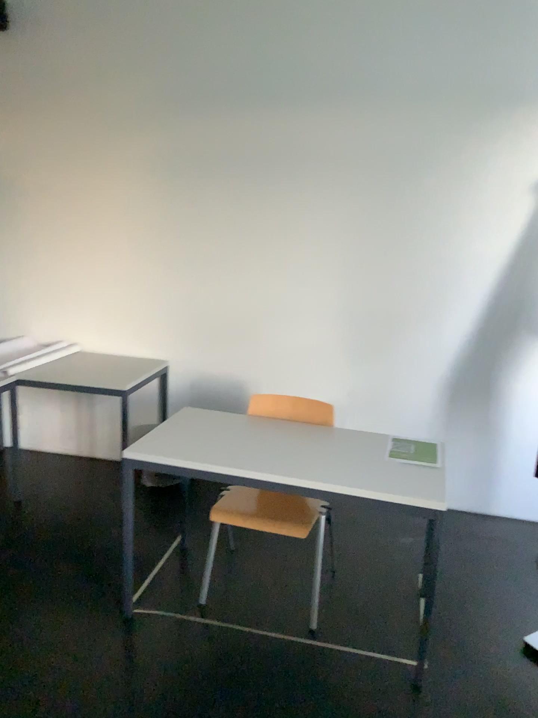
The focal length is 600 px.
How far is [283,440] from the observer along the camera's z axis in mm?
2516

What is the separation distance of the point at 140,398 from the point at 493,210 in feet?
7.58

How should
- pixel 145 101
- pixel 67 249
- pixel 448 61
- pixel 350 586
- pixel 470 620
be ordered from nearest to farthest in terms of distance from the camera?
pixel 470 620 < pixel 350 586 < pixel 448 61 < pixel 145 101 < pixel 67 249

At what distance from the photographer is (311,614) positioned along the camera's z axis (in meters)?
2.47

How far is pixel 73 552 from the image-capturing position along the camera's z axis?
2.87m

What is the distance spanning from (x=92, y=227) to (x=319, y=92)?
1.56 meters

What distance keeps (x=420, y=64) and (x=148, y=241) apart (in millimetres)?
1788

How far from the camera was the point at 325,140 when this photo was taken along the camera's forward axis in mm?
3246

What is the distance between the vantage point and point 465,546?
3113mm

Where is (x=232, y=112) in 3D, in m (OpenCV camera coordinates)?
(-0.20, -1.33, 3.32)

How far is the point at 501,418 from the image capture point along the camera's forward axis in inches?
131

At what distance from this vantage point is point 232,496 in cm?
253

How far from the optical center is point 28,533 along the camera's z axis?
302 cm

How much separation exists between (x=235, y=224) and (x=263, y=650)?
222 centimetres

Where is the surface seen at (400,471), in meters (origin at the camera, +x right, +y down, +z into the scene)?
(0.50, 0.45, 2.23)

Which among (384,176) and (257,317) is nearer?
(384,176)

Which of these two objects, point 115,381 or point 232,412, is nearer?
point 115,381

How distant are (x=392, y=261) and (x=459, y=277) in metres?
0.37

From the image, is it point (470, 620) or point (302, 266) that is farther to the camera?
point (302, 266)

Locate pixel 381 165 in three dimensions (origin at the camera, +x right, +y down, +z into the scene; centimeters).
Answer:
(61, -100, 321)

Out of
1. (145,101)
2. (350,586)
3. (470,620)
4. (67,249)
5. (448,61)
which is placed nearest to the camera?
(470,620)

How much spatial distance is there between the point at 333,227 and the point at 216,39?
3.97 ft

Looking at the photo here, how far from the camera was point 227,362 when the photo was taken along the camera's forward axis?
3.64 m
